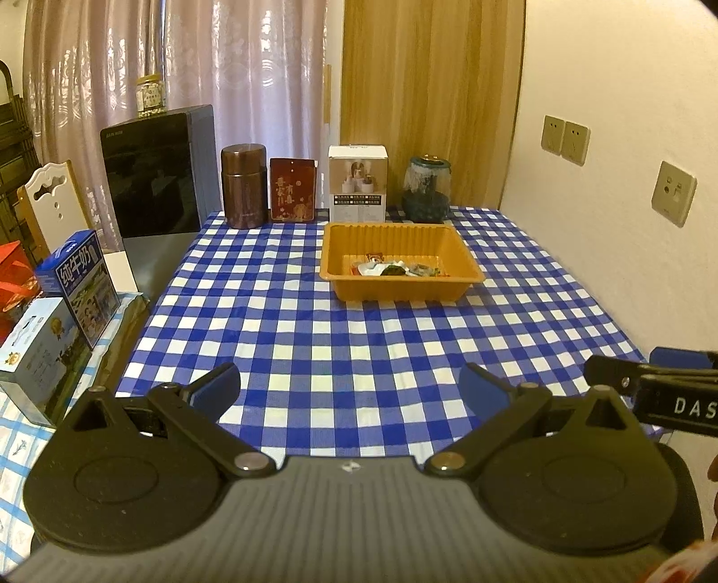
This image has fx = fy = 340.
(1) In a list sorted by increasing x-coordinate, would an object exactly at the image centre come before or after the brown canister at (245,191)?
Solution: after
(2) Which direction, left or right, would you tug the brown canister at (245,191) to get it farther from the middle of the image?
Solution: left
